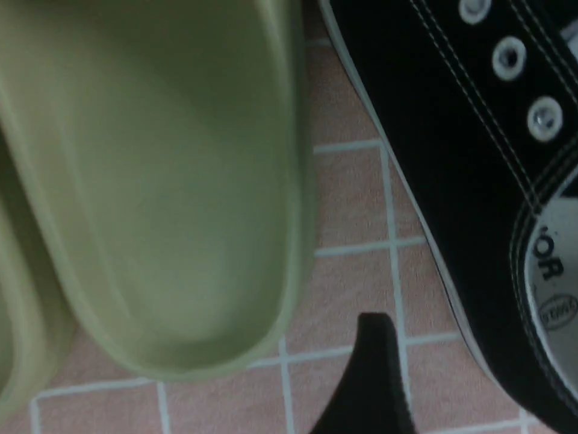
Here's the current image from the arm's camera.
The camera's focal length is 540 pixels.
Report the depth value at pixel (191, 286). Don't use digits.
Twenty centimetres
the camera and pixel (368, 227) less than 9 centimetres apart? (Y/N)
N
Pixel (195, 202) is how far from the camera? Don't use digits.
Twenty centimetres
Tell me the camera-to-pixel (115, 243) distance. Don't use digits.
Nineteen centimetres
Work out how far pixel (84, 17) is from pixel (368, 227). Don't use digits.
Twelve centimetres
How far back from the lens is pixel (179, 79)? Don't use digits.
Nineteen centimetres
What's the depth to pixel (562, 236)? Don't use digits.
Twenty-one centimetres
